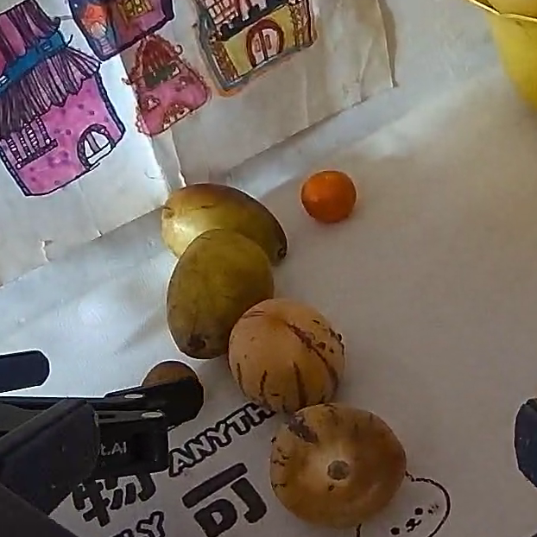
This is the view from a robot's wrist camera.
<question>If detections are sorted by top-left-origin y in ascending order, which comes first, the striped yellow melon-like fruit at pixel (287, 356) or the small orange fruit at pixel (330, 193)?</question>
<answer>The small orange fruit</answer>
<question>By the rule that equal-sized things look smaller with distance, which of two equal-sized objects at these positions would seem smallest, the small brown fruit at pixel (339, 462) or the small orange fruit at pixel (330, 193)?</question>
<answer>The small orange fruit</answer>
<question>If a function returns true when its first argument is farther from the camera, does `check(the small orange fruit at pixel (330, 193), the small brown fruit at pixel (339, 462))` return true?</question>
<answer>Yes</answer>
